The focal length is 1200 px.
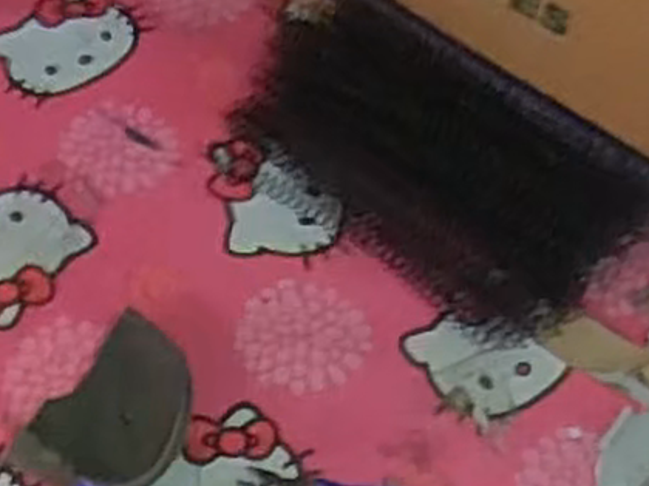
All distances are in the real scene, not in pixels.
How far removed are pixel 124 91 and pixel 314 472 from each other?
25.9cm

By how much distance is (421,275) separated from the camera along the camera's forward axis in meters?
0.61

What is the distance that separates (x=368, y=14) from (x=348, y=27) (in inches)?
0.51

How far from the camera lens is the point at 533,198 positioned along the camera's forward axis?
0.60 m

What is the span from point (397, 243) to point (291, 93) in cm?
10.7

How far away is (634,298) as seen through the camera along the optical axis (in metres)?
0.60

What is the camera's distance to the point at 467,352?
0.58m

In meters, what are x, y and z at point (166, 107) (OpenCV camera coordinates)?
(-0.089, -0.077, 0.684)

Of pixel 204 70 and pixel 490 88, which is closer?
pixel 490 88

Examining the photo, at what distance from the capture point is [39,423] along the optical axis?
0.55 m

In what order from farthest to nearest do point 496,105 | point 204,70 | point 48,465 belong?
point 204,70 → point 496,105 → point 48,465

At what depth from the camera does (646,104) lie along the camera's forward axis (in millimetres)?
561

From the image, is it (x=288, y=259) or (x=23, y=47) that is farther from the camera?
(x=23, y=47)

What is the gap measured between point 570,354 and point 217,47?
0.916 ft

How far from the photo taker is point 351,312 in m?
0.61

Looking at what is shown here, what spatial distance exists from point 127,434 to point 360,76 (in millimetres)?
232

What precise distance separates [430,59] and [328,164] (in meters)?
0.08

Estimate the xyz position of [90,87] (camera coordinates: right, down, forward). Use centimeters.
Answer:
(-13.4, -8.9, 69.7)

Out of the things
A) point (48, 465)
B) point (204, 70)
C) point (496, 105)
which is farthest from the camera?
point (204, 70)

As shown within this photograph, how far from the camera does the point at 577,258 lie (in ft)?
1.95

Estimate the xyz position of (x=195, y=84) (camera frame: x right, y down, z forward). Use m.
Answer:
(-0.074, -0.091, 0.693)

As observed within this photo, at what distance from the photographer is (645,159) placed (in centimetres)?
57.9
